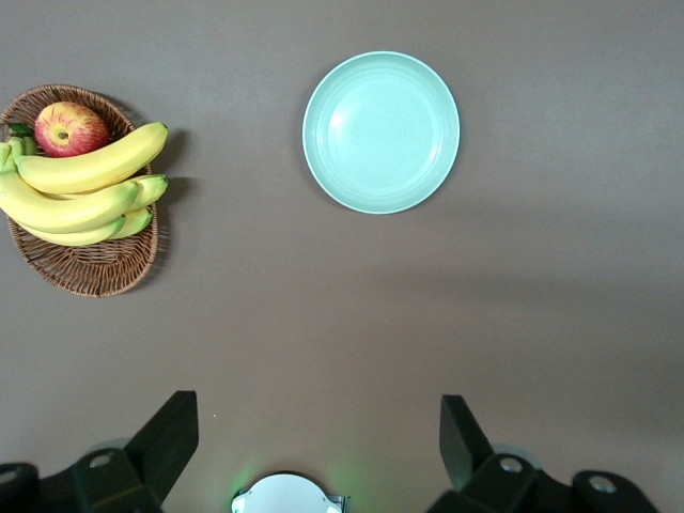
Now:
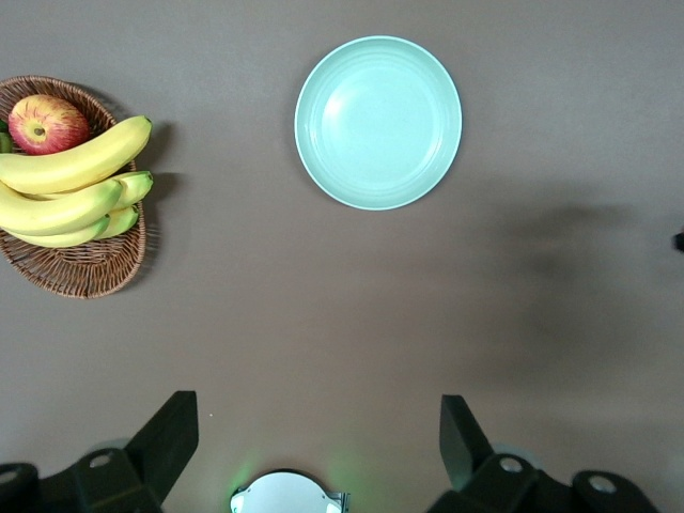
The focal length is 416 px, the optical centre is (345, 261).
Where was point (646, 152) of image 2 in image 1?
[632, 162]
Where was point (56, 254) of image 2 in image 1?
[70, 254]
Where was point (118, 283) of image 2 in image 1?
[129, 283]
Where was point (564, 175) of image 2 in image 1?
[557, 183]
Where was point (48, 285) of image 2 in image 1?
[62, 284]
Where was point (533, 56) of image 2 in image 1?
[526, 71]
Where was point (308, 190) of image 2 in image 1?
[314, 195]
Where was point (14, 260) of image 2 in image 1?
[30, 259]
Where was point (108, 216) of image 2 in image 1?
[124, 216]
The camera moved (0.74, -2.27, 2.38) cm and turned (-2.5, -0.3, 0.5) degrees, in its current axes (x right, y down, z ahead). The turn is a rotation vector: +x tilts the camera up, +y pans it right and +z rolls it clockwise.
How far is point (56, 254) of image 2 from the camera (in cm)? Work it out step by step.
Match in image 1: (70, 254)
Lens distortion: small
Corrected for the turn = (70, 254) rotated by (2.5, 0.3, -0.5) degrees = (73, 238)
Shift in x = 73 − 56 = 17 px
Pixels from centre = 73 − 345 = -272 px
Depth = (focal length × move right − pixels from centre × move ahead) / shift = (416 × 0.74 − (-272) × 2.38) / 17 = (307.84 − (-647.36)) / 17 = 955.2 / 17 = 56.2 cm
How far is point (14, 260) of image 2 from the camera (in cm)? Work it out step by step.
Match in image 1: (30, 259)
Lens distortion: small
Corrected for the turn = (30, 259) rotated by (2.5, 0.3, -0.5) degrees = (33, 244)
Shift in x = 33 − 14 = 19 px
Pixels from centre = 33 − 345 = -312 px
Depth = (focal length × move right − pixels from centre × move ahead) / shift = (416 × 0.74 − (-312) × 2.38) / 19 = (307.84 − (-742.56)) / 19 = 1050.4 / 19 = 55.3 cm
